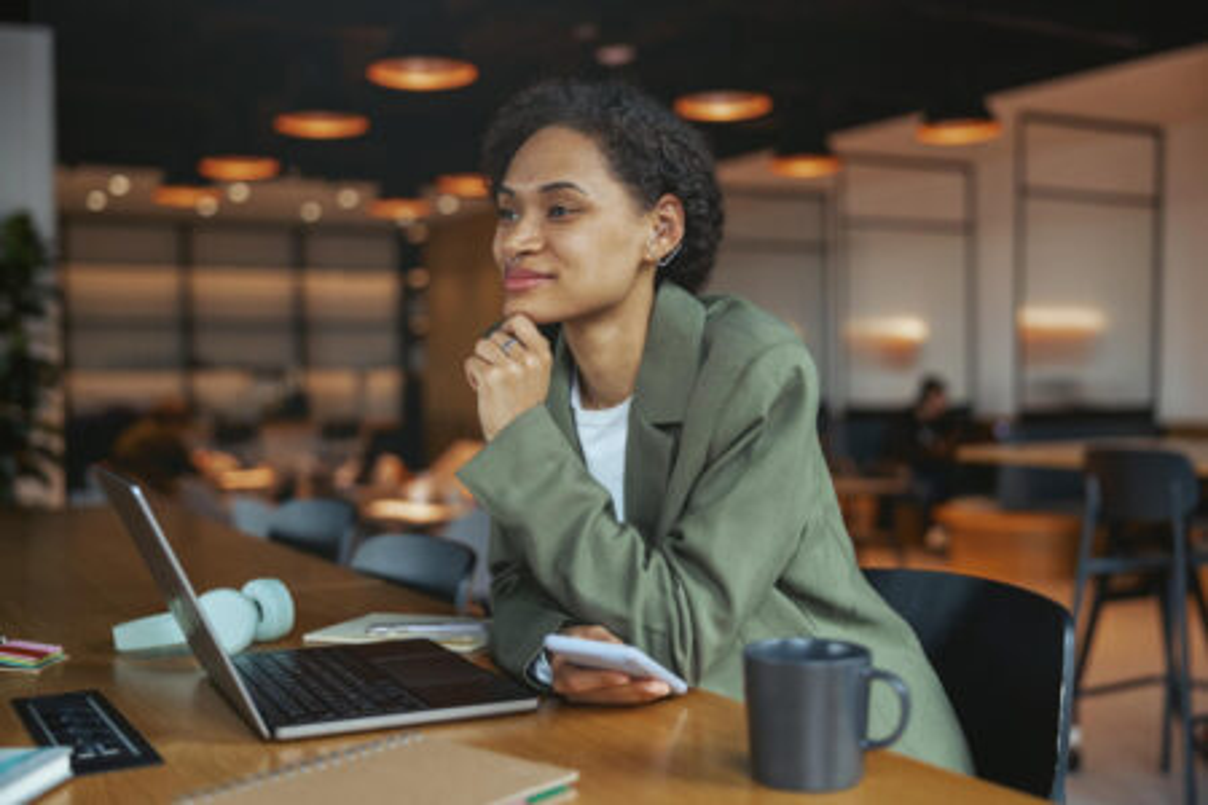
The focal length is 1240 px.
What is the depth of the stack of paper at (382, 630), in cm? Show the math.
Endpoints: (307, 632), (487, 642)
True span ≈ 21.5 cm
Apparent span = √((487 − 307)² + (642 − 632)²) = 180 px
Distance from the camera = focal length × true span / apparent span = 1240 × 21.5 / 180 = 148.1 cm
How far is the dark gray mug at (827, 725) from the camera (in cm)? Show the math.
Endpoints: (746, 712), (910, 712)
True span ≈ 11.9 cm
Apparent span = 910 − 746 = 164 px
Distance from the camera = focal length × true span / apparent span = 1240 × 11.9 / 164 = 90.0 cm
